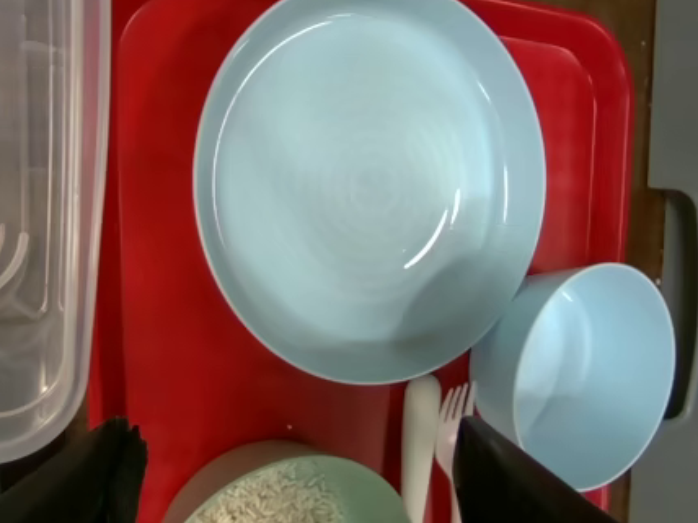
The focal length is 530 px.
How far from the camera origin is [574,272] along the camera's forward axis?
10.86 inches

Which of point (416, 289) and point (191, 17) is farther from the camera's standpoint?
point (416, 289)

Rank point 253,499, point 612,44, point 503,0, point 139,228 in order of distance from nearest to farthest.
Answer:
point 139,228, point 253,499, point 503,0, point 612,44

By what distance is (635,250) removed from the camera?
36.0 cm

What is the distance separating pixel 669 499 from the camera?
1.178ft

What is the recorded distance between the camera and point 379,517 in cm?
24.8

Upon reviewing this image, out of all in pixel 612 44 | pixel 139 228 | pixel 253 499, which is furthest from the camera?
pixel 612 44

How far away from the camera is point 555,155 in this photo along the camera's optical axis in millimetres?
316

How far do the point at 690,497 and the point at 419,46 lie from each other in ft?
1.051

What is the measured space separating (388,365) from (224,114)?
0.456ft

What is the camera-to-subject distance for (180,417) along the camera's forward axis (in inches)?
9.00

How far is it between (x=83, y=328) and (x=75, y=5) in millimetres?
71

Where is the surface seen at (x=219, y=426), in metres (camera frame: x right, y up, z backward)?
(-0.060, -0.075, -0.237)

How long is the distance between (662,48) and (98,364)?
1.215 feet

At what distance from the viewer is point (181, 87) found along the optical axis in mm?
216

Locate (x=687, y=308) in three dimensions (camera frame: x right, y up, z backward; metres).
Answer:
(0.212, -0.030, -0.353)

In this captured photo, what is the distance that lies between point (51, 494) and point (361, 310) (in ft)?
0.681

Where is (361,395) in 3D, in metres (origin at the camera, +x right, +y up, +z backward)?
(0.005, -0.068, -0.271)

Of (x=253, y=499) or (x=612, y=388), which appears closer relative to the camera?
(x=253, y=499)

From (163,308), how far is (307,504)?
11.7cm

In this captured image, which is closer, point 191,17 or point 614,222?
point 191,17

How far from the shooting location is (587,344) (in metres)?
0.334

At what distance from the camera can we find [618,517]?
380mm
